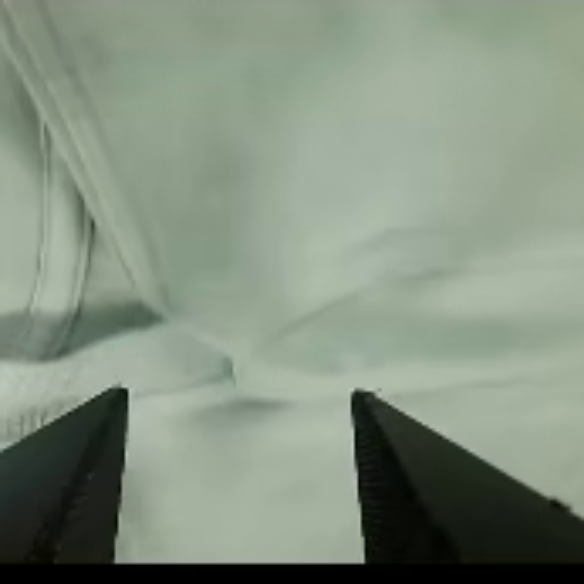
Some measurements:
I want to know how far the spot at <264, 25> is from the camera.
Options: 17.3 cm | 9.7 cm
17.3 cm

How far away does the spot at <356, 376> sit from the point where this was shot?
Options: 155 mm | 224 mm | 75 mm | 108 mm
224 mm

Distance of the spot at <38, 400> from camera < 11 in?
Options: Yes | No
Yes

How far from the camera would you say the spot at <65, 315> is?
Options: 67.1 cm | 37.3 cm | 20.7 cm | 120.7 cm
20.7 cm

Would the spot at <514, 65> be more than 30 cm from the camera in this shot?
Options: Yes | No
No

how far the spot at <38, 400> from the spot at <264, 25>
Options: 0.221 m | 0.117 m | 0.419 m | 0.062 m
0.117 m

